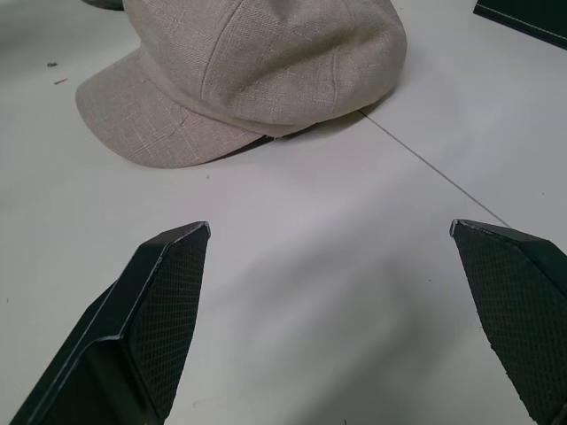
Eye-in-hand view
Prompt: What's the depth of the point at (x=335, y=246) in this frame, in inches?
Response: Estimated at 7.9 inches.

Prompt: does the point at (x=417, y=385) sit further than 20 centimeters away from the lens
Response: no

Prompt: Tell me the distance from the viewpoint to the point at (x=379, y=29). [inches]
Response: Its depth is about 8.3 inches.

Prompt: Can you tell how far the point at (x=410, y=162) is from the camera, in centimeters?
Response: Its depth is about 24.3 centimeters.

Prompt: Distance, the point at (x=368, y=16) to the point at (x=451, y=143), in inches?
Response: Just about 4.4 inches.

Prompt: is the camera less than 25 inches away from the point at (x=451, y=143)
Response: yes

